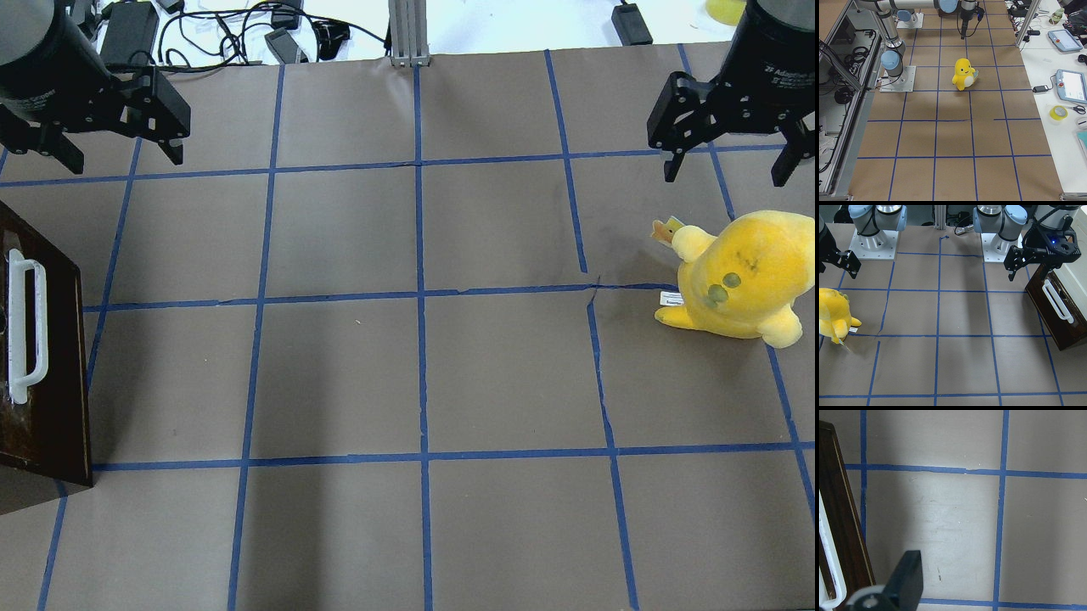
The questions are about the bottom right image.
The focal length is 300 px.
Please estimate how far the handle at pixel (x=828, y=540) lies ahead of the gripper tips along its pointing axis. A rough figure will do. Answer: Looks like 0.18 m.
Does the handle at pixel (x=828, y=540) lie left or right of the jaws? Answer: Looks like left.
